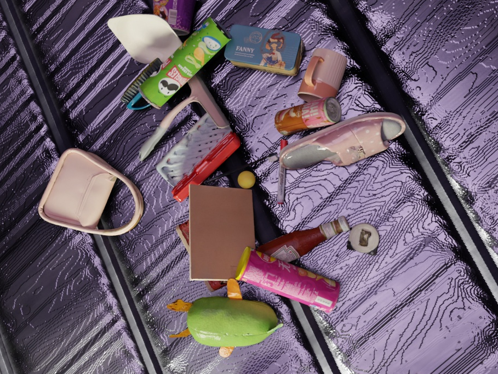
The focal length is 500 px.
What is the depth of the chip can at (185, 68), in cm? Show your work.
Opposite edges: (146, 101), (221, 27)
Real size across the line of sight: about 24.0 cm
Size in the image = sqrt((221 - 146)^2 + (101 - 27)^2) = 105 px
Distance from the camera = focal length * real size / size in the image = 500 * 24.0 / 105 = 114.3 cm
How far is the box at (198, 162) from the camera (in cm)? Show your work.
Opposite edges: (172, 194), (235, 133)
Real size across the line of sight: about 20.2 cm
Size in the image = sqrt((235 - 172)^2 + (194 - 133)^2) = 88 px
Distance from the camera = focal length * real size / size in the image = 500 * 20.2 / 88 = 114.8 cm
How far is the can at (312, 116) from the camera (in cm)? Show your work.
Opposite edges: (274, 124), (341, 108)
Real size across the line of sight: about 14.6 cm
Size in the image = sqrt((341 - 274)^2 + (124 - 108)^2) = 69 px
Distance from the camera = focal length * real size / size in the image = 500 * 14.6 / 69 = 105.8 cm
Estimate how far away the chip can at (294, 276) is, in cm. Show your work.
Opposite edges: (238, 262), (338, 298)
Real size across the line of sight: about 22.0 cm
Size in the image = sqrt((338 - 238)^2 + (298 - 262)^2) = 106 px
Distance from the camera = focal length * real size / size in the image = 500 * 22.0 / 106 = 103.8 cm
